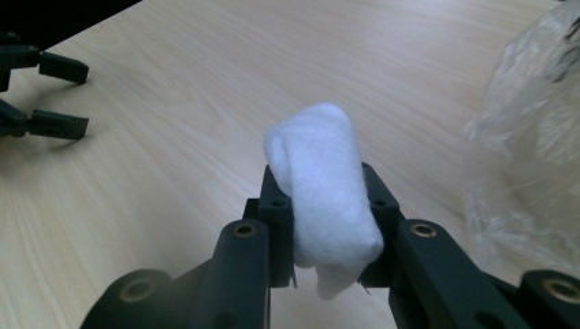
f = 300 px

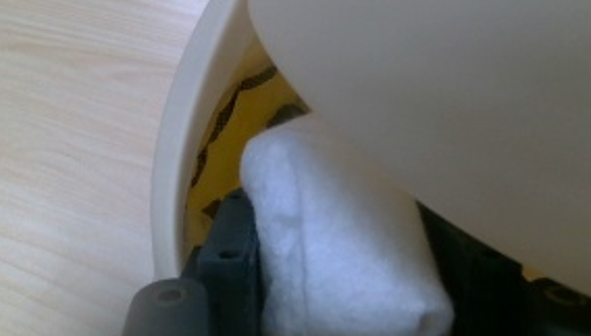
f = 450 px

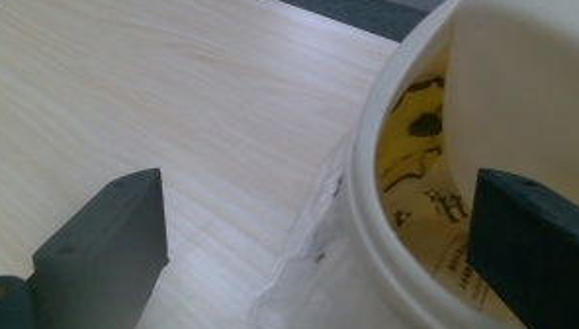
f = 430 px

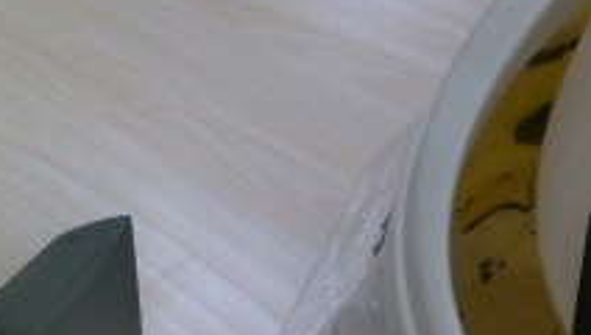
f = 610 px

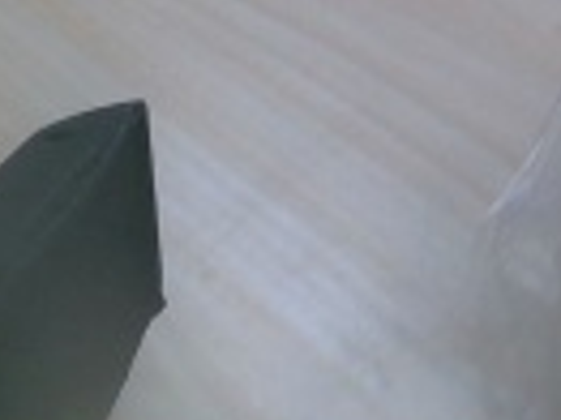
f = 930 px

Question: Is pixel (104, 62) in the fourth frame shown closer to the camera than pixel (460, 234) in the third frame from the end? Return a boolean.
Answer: false

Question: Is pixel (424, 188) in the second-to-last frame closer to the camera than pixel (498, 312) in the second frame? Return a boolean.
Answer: false

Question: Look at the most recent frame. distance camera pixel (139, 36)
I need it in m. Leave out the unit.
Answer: 0.321

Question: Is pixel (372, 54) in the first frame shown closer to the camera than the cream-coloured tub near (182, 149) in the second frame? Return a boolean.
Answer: false

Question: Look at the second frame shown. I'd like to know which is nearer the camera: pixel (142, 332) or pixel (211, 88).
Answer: pixel (142, 332)

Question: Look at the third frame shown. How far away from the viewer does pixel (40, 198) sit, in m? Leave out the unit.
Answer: 0.296

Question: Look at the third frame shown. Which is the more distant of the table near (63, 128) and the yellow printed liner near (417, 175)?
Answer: table

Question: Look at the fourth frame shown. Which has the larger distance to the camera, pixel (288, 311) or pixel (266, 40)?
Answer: pixel (266, 40)

